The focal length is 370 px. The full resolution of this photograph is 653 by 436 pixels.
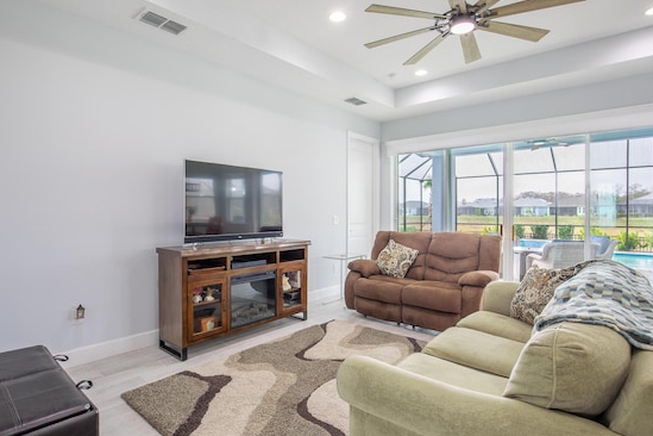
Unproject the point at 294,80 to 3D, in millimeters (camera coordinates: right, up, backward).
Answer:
(-376, 1576, -4264)

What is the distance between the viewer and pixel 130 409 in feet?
7.25

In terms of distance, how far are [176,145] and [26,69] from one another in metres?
1.21

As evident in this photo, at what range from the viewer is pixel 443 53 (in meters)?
4.21

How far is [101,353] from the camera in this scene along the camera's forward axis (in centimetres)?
294

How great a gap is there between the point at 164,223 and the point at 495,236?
11.1 feet

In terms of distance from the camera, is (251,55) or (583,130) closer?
(251,55)

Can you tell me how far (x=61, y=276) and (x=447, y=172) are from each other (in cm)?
511

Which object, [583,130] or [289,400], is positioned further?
[583,130]

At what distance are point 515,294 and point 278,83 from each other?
331cm

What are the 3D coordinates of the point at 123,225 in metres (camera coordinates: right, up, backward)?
(-1.73, -0.07, -3.08)

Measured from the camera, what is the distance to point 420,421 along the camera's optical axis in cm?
116

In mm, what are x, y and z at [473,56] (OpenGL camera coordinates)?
(1215, 1335, -3153)

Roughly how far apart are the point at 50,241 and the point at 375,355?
106 inches

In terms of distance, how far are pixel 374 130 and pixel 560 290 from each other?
4839mm

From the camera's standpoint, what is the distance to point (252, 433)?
1979 millimetres

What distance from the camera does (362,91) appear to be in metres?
4.80

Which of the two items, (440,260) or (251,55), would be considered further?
(440,260)

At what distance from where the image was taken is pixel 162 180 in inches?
132

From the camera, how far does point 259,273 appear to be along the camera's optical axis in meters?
3.62

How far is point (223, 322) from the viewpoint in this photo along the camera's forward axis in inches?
129

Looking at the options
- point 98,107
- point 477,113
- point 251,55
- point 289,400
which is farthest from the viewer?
point 477,113

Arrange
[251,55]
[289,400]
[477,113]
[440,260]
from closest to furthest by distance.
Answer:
[289,400] < [251,55] < [440,260] < [477,113]
